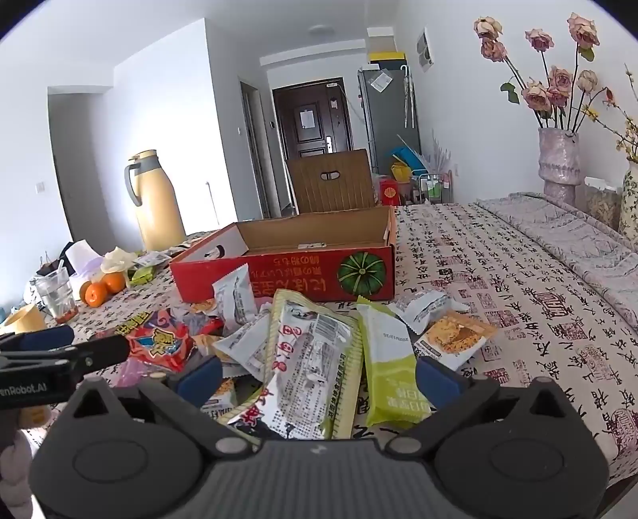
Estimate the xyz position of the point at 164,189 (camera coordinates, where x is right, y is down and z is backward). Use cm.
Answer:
(-46.1, -29.4, -75.6)

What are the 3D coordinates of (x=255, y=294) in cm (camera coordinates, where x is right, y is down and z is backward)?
(-8.9, 0.8, -40.3)

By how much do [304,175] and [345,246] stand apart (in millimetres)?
886

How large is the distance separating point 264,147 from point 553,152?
4062 mm

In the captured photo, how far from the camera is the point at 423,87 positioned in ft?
7.06

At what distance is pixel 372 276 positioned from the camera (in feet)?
1.16

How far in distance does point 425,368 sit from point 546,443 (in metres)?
0.07

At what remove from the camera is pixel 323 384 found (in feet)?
0.71

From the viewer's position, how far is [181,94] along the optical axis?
236.5 centimetres

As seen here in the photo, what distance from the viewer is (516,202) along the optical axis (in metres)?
0.69

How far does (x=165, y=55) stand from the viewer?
2.13m

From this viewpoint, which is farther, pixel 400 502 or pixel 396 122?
pixel 396 122

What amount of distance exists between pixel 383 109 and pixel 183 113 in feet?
6.96

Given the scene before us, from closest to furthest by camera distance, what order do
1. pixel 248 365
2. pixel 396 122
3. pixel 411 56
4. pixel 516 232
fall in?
pixel 248 365, pixel 516 232, pixel 411 56, pixel 396 122

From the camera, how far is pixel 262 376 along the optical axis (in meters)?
0.23

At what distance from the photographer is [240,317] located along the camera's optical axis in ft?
1.02

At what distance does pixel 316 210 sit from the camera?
53.78 inches

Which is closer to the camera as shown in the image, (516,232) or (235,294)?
(235,294)

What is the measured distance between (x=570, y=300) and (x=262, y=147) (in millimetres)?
4343

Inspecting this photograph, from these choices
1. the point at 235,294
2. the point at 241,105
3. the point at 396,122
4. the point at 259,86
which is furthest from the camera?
the point at 259,86

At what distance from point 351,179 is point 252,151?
2.71m

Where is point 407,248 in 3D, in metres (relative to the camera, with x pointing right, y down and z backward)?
(0.157, -0.072, -0.517)

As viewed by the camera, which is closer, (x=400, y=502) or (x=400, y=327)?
(x=400, y=502)
